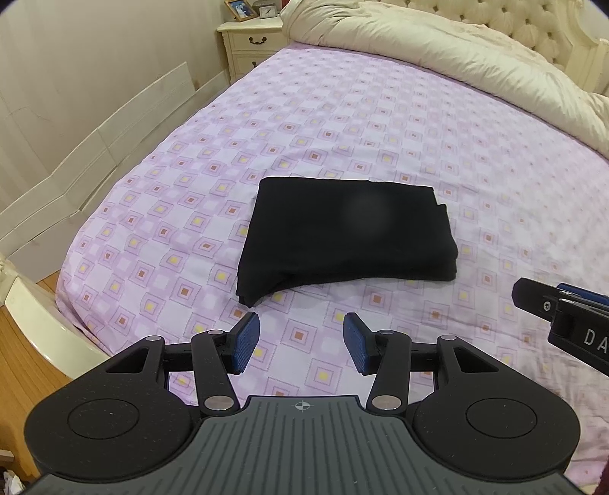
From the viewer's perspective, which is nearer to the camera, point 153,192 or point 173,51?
point 153,192

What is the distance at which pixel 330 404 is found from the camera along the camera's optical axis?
6.3cm

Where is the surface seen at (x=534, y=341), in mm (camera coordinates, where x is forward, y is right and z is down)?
(329, 372, 133)

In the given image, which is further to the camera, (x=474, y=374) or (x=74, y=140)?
(x=74, y=140)

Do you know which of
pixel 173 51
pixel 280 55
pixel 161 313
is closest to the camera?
pixel 161 313

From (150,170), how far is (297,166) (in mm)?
321

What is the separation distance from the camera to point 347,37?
0.85 m

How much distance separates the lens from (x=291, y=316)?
1.222 ft

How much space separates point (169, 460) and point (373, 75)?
99.7cm

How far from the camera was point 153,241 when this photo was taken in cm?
43.2

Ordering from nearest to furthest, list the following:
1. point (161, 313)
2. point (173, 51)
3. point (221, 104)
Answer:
point (161, 313) < point (221, 104) < point (173, 51)

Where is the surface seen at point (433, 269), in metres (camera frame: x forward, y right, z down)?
(0.387, 0.191, 0.015)

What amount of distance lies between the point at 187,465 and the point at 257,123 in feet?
2.21

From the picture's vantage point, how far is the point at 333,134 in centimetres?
57.3

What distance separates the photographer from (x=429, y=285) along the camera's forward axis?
0.39 metres

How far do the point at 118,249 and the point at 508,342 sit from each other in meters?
0.66

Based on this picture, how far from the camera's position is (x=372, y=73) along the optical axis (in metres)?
0.77

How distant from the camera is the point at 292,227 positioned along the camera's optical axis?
411 mm

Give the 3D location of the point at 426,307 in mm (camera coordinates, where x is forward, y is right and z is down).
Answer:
(376, 175, 69)

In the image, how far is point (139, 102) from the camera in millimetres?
1124

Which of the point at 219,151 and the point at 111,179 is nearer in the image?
the point at 219,151

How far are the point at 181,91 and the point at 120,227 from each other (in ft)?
4.47

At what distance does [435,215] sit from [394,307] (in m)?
0.16
